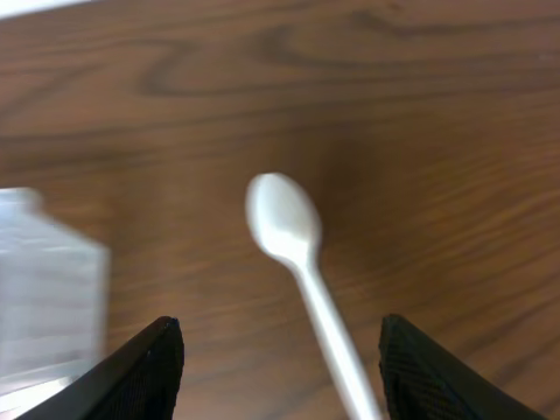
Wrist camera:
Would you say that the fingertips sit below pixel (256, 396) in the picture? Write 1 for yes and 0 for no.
0
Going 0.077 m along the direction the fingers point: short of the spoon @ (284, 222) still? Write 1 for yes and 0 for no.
1
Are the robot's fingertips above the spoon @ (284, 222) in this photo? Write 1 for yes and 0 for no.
0
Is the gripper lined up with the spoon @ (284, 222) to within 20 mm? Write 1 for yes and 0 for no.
0
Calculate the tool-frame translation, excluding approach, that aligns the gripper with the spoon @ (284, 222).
right: 0.005 m, down: 0.037 m
